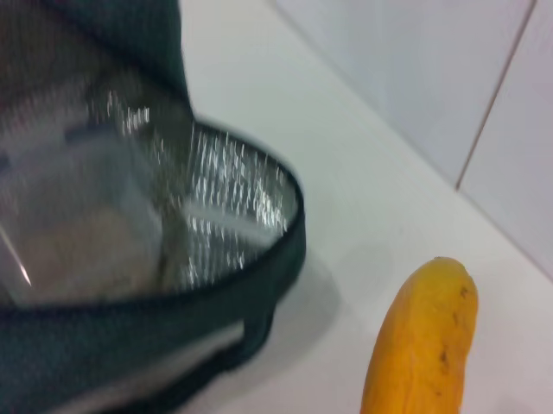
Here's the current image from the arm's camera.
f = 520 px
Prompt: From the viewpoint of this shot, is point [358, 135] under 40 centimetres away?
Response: nope

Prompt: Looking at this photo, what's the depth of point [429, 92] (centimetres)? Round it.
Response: approx. 41 centimetres

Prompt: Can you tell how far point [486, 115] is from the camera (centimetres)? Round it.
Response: approx. 37 centimetres

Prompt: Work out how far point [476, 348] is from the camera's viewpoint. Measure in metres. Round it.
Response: approx. 0.35 metres

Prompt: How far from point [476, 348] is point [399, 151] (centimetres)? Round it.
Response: approx. 19 centimetres

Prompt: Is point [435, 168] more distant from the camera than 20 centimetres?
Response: yep

